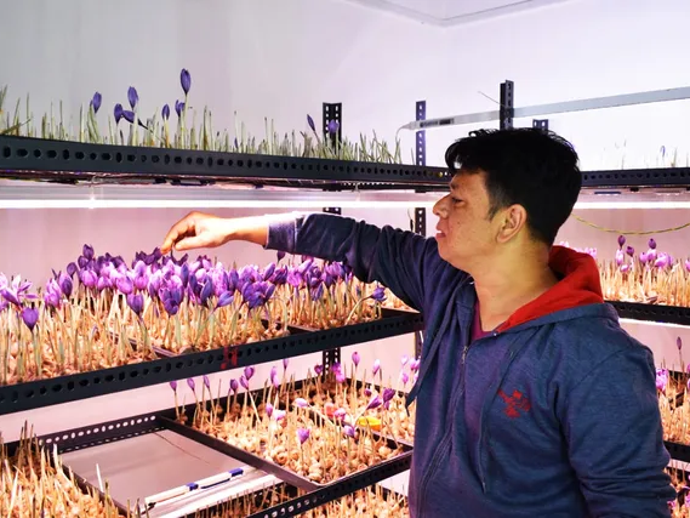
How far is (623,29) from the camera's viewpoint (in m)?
3.48

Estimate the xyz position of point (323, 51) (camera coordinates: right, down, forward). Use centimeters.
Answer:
(-11, -102, 336)

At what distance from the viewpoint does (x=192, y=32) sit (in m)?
2.71

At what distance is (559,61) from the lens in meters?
3.71

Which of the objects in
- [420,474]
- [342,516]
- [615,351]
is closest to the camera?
[615,351]

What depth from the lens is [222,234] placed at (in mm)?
1671

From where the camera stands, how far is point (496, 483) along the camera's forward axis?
135cm

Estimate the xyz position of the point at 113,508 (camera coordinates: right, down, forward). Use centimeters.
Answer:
(-51, 55, 151)

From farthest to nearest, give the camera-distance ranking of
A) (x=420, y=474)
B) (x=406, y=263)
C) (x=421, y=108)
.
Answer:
1. (x=421, y=108)
2. (x=406, y=263)
3. (x=420, y=474)

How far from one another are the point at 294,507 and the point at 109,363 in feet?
2.00

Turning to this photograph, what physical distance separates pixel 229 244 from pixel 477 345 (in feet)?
5.54

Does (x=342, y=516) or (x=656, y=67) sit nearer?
(x=342, y=516)

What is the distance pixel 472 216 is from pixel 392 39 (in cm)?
262

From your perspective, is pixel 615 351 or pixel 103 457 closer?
pixel 615 351

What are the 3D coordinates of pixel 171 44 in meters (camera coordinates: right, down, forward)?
(-0.67, -0.83, 2.64)

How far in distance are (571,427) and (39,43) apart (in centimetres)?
202

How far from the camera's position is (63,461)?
6.22 ft

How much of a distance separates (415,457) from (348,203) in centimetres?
83

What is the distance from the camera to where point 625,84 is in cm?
349

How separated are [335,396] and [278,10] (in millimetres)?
1780

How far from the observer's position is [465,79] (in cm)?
409

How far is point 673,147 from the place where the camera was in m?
3.38

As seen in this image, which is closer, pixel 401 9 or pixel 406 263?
pixel 406 263
